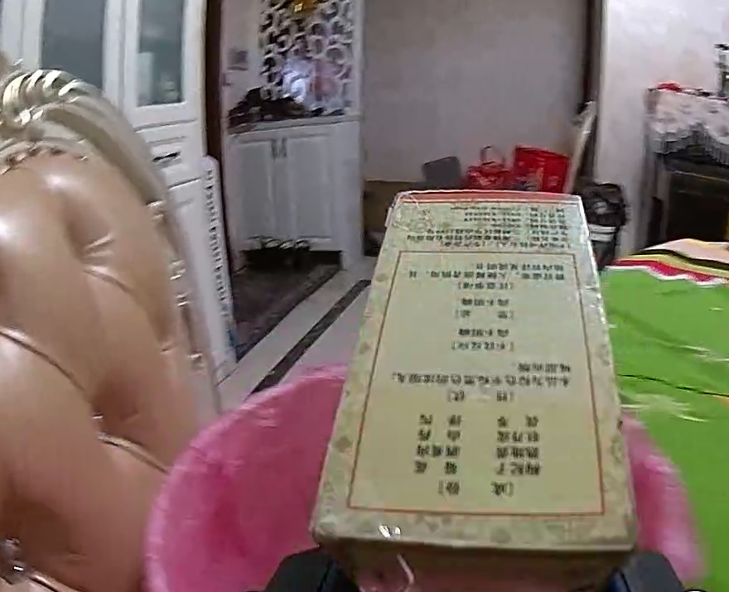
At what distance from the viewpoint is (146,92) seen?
143.6 cm

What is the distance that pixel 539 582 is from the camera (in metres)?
0.071

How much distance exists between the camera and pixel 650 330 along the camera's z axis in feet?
1.378

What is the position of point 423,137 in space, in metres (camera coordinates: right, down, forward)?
(0.431, -1.298, 3.999)

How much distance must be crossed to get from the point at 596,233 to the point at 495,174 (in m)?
1.297

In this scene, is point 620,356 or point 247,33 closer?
point 620,356

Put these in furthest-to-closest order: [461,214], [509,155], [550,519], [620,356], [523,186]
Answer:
[509,155] → [523,186] → [620,356] → [461,214] → [550,519]

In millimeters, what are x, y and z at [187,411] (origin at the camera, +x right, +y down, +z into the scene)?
(-161, 96, 430)

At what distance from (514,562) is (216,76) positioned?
341.5 cm

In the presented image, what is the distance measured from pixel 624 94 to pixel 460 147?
1.648 meters

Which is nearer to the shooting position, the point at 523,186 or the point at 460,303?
the point at 460,303

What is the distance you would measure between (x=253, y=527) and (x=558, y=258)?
23.6 cm

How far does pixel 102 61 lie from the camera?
47.80 inches

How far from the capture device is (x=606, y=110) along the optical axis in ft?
8.016

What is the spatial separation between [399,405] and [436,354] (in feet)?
0.042

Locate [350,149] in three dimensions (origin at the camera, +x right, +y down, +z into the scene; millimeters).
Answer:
(-115, -944, 3212)

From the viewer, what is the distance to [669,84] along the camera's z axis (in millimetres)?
2131

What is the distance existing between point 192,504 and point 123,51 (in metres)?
1.503

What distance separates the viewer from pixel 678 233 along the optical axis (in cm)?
201.5

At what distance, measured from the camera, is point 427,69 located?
3.796m

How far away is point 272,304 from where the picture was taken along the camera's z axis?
275.6cm

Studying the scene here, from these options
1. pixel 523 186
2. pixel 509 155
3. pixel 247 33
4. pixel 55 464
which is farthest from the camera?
pixel 509 155
